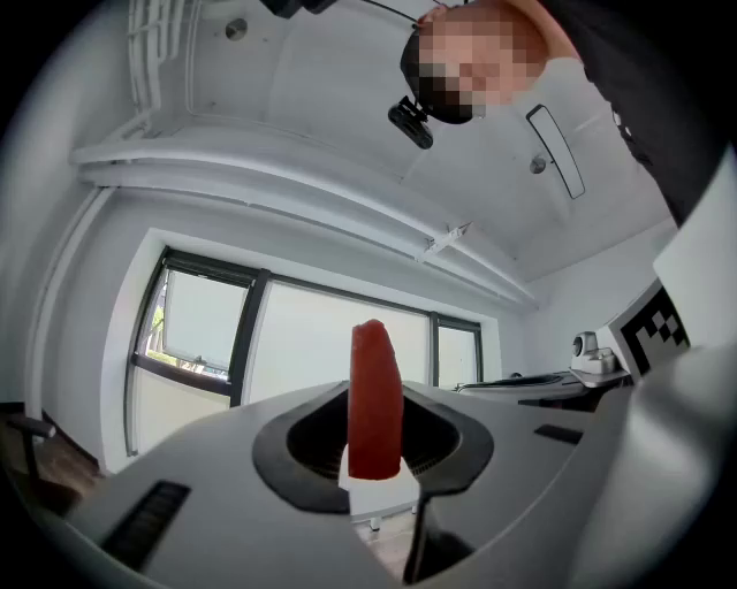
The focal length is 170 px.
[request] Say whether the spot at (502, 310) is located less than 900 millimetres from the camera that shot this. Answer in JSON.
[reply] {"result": false}
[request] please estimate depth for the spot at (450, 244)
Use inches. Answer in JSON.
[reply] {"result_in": 43.1}
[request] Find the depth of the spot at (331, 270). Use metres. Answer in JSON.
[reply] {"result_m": 1.149}
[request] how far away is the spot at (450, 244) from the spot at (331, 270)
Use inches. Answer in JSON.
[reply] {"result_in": 32.9}
